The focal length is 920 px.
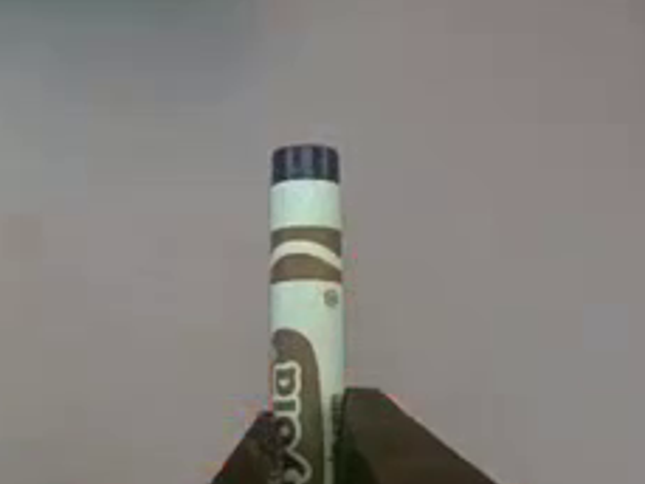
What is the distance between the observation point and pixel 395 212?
182 mm

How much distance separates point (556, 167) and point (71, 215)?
3.88 inches

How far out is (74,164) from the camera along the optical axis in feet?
0.56

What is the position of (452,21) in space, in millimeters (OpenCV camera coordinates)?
(28, -49, 211)

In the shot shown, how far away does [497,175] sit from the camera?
19.2 cm

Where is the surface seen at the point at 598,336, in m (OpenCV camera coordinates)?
(0.050, 0.018, 0.178)

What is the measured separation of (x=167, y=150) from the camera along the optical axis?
178 mm

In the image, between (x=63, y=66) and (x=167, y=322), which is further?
(x=63, y=66)

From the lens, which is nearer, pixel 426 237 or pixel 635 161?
pixel 426 237

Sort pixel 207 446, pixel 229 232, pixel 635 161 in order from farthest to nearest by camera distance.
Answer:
pixel 635 161, pixel 229 232, pixel 207 446

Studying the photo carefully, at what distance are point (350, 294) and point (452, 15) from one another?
76 mm

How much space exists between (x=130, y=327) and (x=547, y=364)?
0.08 m

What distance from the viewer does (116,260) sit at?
16.4 cm

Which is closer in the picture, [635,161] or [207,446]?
[207,446]

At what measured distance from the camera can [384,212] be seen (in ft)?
0.60

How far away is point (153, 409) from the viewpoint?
0.498 feet

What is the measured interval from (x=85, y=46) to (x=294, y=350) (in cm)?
10.9

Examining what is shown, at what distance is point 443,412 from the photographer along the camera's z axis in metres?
0.16

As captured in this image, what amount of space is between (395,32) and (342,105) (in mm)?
25

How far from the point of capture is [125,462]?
0.479 feet

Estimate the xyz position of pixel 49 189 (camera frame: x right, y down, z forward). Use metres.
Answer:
(-0.052, -0.010, 0.169)

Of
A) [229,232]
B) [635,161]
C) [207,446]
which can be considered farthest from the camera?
[635,161]
